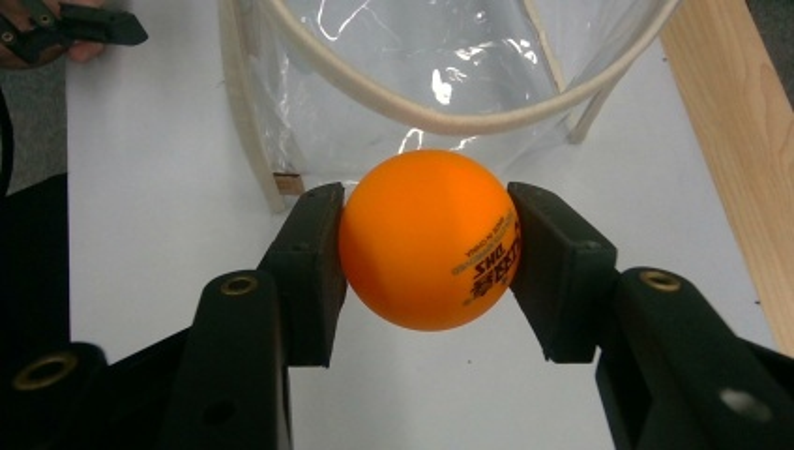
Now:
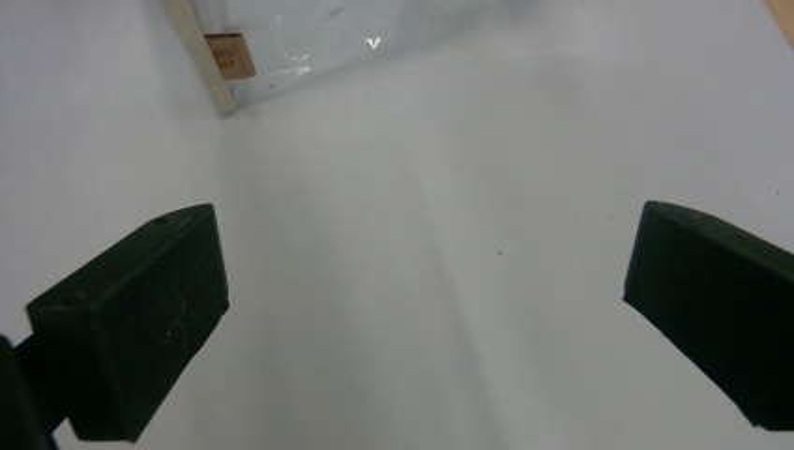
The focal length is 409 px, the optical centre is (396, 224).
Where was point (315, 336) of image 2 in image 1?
[315, 401]
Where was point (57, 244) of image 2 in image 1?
[132, 291]
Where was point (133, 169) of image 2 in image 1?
[199, 242]
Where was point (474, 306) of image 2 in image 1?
[442, 401]
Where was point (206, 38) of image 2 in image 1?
[274, 174]
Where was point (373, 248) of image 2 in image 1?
[371, 339]
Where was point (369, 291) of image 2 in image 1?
[363, 373]
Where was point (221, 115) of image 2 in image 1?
[273, 211]
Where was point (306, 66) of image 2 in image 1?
[344, 182]
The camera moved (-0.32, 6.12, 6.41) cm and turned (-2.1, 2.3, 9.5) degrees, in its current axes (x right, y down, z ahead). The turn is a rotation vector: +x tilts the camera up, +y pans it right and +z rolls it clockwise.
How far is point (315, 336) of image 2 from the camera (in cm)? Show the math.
Match in image 1: (315, 401)
Lens distortion: small
With the camera's turn undone = (315, 401) rotated by (2.1, -2.3, -9.5) degrees = (328, 397)
Disparity in y = 397 - 336 = 61 px
Pixels from centre = 397 - 224 = 173 px
Depth = (focal length * move down - pixels from centre * move ahead) / disparity = (409 * 6.12 - 173 * 6.41) / 61 = (2503.08 - 1108.93) / 61 = 1394.15 / 61 = 22.9 cm
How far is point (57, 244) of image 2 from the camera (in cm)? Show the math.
Match in image 1: (132, 291)
Lens distortion: small
With the camera's turn undone = (132, 291) rotated by (2.1, -2.3, -9.5) degrees = (124, 322)
Disparity in y = 322 - 244 = 78 px
Pixels from centre = 322 - 224 = 98 px
Depth = (focal length * move down - pixels from centre * move ahead) / disparity = (409 * 6.12 - 98 * 6.41) / 78 = (2503.08 - 628.18) / 78 = 1874.9 / 78 = 24.0 cm
